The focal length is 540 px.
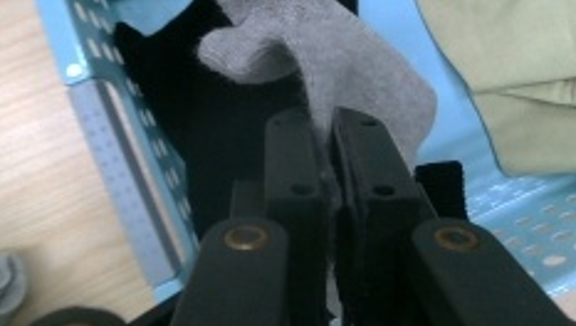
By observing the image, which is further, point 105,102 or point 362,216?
point 105,102

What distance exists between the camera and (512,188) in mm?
296

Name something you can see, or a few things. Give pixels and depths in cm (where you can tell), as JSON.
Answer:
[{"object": "grey sock", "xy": [302, 30]}, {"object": "black garment", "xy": [203, 117], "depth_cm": 25.9}]

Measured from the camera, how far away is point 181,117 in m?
0.259

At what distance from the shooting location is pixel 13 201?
0.885 ft

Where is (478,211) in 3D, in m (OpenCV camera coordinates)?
(0.102, 0.025, 0.293)

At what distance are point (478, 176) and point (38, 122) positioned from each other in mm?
232

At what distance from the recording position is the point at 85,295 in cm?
27.7

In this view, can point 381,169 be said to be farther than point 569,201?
No

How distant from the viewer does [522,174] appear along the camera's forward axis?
29.0cm

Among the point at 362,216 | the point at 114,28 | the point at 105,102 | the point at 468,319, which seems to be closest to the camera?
the point at 468,319

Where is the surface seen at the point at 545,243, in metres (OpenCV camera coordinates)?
(0.114, 0.035, 0.245)

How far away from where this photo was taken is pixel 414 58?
285 millimetres

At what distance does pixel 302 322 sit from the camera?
84mm

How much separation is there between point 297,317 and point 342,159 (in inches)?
1.12

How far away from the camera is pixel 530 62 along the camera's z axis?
0.278 m

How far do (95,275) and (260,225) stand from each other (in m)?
0.228
